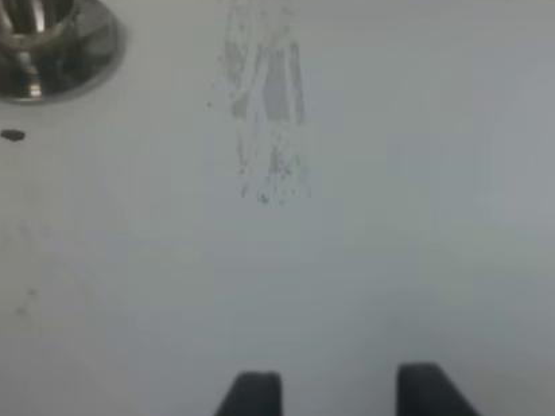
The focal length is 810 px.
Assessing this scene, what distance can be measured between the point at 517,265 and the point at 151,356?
0.188 metres

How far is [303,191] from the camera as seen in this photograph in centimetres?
43.3

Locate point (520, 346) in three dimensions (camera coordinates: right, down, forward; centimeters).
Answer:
(11.6, 6.6, 38.6)

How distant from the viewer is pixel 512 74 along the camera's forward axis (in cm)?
49.2

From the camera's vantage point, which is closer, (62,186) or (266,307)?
(266,307)

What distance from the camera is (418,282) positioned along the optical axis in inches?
15.90

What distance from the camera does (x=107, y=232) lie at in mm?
413

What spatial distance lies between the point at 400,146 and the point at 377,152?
0.56 inches

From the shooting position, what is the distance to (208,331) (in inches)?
15.07

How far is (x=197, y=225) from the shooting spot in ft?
1.370

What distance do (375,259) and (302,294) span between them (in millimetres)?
43

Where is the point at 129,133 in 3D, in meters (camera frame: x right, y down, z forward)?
(-0.081, -0.041, 0.451)

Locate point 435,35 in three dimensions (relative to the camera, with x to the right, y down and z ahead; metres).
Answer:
(0.100, -0.108, 0.509)

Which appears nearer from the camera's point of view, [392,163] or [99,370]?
[99,370]

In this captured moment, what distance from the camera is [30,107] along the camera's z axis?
459 millimetres

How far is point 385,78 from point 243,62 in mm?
86

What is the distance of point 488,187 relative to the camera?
0.441m

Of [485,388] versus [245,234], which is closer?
[485,388]

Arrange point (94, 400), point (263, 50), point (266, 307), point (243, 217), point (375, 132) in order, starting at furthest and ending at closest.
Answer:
point (263, 50) > point (375, 132) > point (243, 217) > point (266, 307) > point (94, 400)

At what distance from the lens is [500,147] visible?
45.8 cm

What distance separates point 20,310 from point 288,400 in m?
0.132

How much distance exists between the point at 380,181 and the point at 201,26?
15.6 centimetres

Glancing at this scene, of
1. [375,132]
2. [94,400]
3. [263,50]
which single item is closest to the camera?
[94,400]
